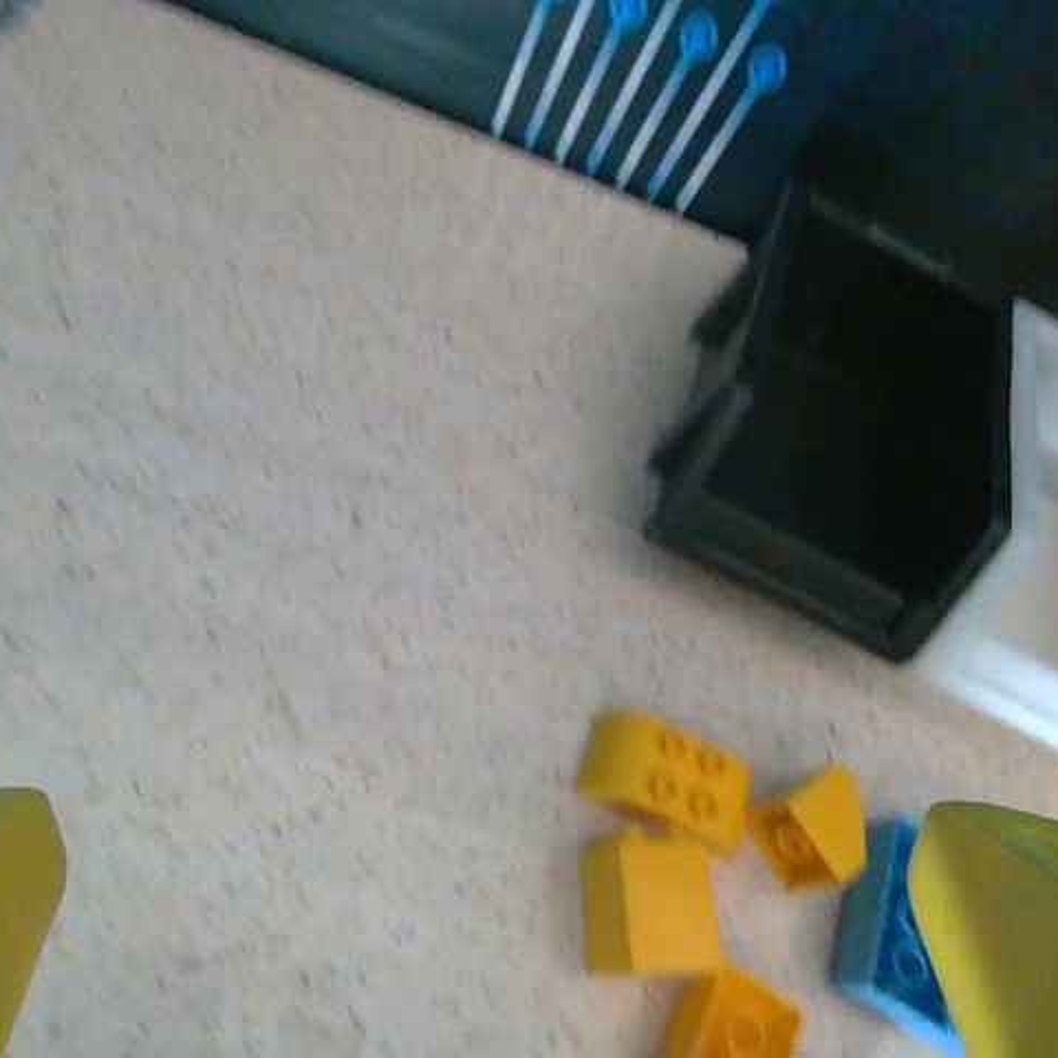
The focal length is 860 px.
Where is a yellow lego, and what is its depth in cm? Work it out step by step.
Location: (644, 770)
Edge pixels: (588, 745), (745, 809)
Size in pixels = sqrt((745 - 588)^2 + (809 - 745)^2) = 170 px
Physical size ≈ 6.0 cm
Distance = focal length * physical size / size in pixels = 860 * 6.0 / 170 = 30.4 cm
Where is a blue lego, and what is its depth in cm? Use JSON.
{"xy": [880, 968], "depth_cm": 28.6}
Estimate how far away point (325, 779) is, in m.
0.28
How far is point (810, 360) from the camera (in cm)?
44.0
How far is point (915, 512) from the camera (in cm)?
36.9
